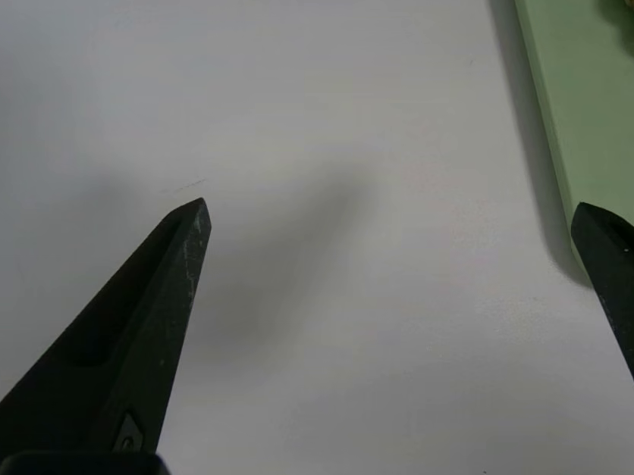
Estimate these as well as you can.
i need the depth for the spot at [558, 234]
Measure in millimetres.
~205 mm
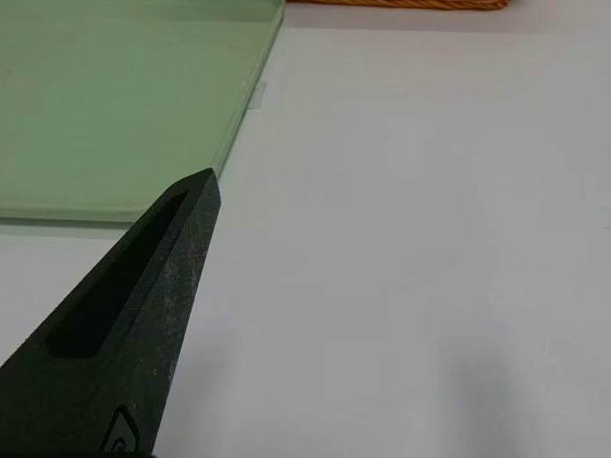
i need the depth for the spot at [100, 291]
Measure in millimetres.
~89 mm
